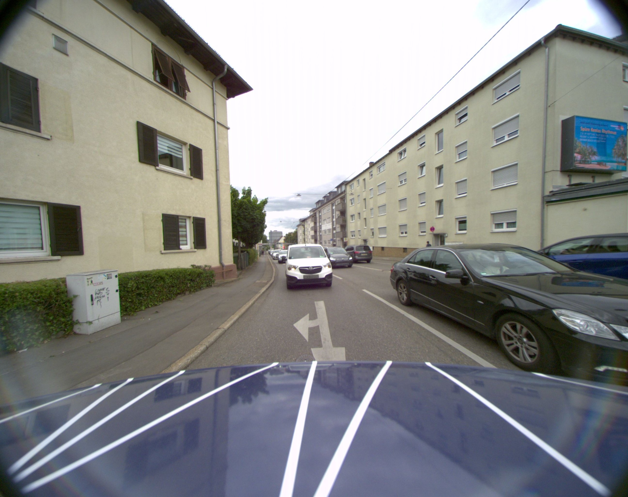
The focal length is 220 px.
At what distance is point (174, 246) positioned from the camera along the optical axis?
8.22 metres

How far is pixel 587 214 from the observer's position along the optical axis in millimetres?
10743

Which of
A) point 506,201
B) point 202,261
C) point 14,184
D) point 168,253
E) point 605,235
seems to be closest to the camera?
point 14,184

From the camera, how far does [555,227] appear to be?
1195cm

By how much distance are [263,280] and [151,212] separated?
6.28 metres

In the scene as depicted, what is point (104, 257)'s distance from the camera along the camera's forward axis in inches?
250

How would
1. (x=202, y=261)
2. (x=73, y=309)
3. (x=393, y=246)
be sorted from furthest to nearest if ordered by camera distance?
1. (x=393, y=246)
2. (x=202, y=261)
3. (x=73, y=309)

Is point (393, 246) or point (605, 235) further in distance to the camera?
point (393, 246)

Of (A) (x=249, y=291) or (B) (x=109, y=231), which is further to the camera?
(A) (x=249, y=291)

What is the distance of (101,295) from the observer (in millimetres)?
3988

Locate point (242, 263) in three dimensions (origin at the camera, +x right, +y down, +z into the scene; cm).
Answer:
(-554, 94, 1670)

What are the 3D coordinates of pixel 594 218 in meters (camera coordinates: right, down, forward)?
(13.30, -1.54, 10.51)

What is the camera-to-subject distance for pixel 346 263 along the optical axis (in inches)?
651

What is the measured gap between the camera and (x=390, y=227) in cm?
2759

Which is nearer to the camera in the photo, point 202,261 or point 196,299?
point 196,299

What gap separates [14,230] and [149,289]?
318cm

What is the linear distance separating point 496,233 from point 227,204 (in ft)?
56.2

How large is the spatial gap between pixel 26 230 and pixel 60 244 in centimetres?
62

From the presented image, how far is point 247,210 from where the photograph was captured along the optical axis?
1475cm

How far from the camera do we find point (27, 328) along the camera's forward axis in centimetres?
315

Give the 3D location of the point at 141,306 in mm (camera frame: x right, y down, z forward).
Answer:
(-4076, 1304, 5184)

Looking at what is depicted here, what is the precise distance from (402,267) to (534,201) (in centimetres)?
1324

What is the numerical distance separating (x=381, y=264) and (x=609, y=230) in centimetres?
1167
